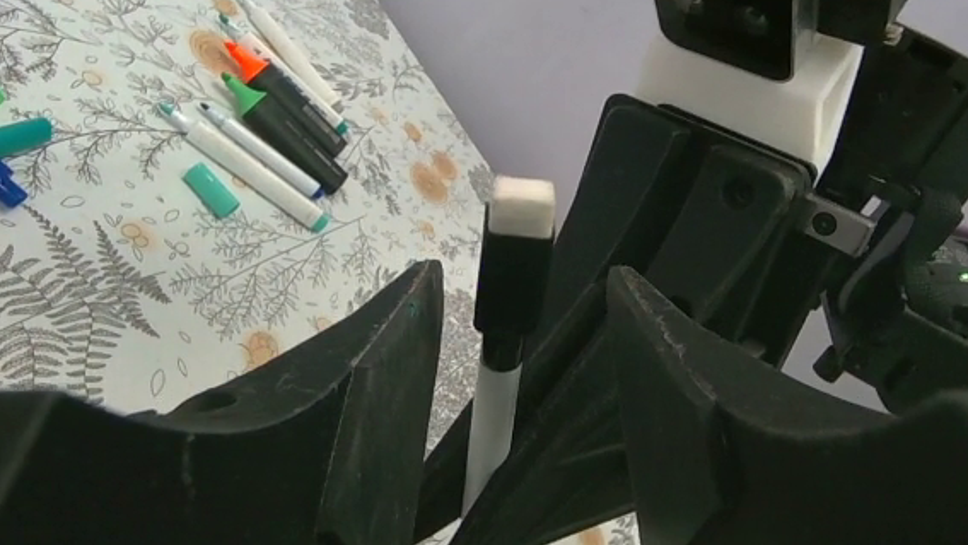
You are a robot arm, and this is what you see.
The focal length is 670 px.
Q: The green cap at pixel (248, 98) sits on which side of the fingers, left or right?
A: left
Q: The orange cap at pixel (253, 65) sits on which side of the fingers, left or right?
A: left
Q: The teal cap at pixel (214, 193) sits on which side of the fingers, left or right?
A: left
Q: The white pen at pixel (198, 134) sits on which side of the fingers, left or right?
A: left
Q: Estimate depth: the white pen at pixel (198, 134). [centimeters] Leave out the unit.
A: 37.0
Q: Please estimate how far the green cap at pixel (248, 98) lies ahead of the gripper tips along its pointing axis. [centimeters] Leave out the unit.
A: 23.0
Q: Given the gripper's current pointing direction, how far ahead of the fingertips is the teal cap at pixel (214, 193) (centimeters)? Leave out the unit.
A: 14.6
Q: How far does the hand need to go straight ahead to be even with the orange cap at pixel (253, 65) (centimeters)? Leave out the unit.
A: 26.1
